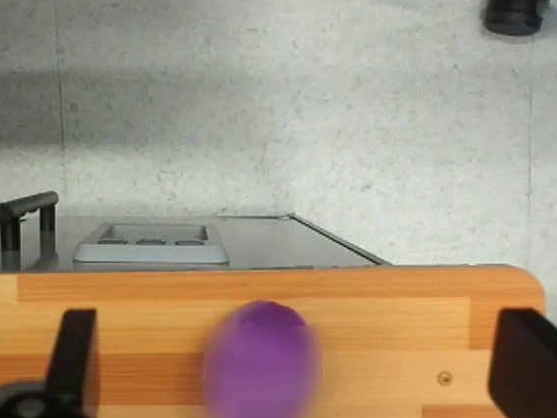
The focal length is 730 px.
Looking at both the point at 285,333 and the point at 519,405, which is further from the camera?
the point at 285,333

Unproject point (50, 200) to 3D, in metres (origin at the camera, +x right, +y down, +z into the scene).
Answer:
(-0.224, -0.010, 0.696)

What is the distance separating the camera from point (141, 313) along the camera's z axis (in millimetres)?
401

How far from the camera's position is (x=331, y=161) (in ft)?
3.258

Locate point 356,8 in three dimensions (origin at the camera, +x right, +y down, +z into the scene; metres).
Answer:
(0.097, -0.257, 0.983)

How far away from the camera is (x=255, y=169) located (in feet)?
3.228

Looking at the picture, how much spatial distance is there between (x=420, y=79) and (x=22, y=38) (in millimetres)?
524

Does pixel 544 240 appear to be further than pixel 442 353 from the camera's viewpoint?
Yes

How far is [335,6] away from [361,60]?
0.252 feet

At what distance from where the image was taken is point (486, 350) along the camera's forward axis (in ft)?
1.389

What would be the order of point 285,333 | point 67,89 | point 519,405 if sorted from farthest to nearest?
point 67,89, point 285,333, point 519,405

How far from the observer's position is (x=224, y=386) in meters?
0.396

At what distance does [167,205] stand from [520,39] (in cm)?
50.1

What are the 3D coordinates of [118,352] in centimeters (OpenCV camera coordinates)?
(-9.0, 8.2, 40.1)

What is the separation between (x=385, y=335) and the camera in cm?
41.7

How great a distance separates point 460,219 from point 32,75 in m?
0.600

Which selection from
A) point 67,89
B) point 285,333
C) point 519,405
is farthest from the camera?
point 67,89

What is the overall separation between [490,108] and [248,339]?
706 millimetres

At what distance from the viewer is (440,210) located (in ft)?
3.323

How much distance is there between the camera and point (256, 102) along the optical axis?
97.8cm

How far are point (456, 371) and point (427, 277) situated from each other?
57 millimetres

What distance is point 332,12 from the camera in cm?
98.0

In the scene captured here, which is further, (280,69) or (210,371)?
(280,69)
